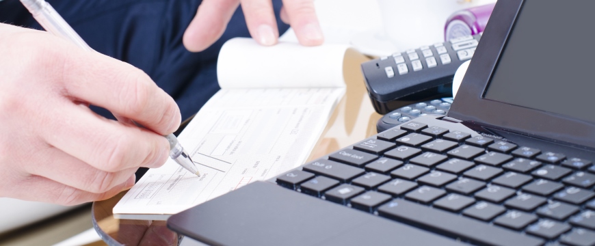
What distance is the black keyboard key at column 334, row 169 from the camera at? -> 458 mm
